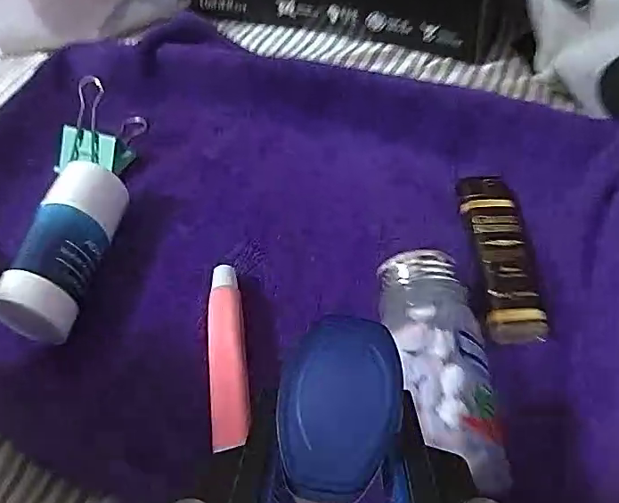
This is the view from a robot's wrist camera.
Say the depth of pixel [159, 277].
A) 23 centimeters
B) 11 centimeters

A)

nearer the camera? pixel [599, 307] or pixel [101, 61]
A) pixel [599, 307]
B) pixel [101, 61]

A)

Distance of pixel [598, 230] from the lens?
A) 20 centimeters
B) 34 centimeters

A)

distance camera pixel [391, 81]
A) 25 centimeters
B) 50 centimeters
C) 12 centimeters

A)

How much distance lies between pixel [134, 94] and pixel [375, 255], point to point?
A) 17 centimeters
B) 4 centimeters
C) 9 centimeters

A)

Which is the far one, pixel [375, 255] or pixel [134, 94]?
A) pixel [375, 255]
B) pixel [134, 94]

B)

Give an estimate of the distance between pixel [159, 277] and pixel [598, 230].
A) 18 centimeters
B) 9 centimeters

A)

